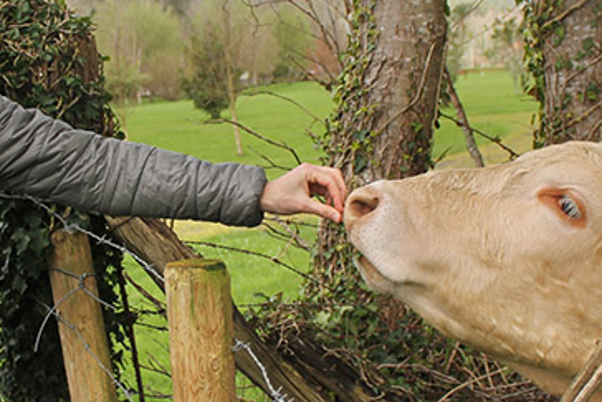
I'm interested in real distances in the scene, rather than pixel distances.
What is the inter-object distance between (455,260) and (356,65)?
1963 mm

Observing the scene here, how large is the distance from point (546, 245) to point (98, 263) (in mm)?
1502

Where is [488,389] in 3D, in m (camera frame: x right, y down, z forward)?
(0.76, 0.78, 3.80)

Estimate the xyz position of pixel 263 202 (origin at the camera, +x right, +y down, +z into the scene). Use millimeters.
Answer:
(-109, 5, 2551)

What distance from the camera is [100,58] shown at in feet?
10.3

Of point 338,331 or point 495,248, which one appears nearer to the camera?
point 495,248

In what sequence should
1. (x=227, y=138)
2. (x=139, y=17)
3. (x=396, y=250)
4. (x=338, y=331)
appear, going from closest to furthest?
(x=396, y=250) → (x=338, y=331) → (x=227, y=138) → (x=139, y=17)

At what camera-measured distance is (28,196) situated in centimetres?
263

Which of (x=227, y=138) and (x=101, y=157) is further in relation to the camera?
(x=227, y=138)

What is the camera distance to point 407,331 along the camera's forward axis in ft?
12.7

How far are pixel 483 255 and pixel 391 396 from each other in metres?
1.14

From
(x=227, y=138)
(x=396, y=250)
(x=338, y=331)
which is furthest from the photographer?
(x=227, y=138)

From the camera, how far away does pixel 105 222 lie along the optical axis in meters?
3.02

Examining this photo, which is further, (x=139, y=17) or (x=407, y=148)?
(x=139, y=17)

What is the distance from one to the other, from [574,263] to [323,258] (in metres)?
1.78

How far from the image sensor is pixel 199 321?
1.83 metres

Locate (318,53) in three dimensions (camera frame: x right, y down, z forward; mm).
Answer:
(95, -885, 5421)

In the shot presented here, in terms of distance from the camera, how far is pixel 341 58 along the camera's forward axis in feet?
14.6

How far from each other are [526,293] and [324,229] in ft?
5.43

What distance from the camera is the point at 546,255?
2528mm

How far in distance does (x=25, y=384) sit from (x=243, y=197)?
1254mm

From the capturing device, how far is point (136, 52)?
1405 inches

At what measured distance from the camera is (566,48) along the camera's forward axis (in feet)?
15.5
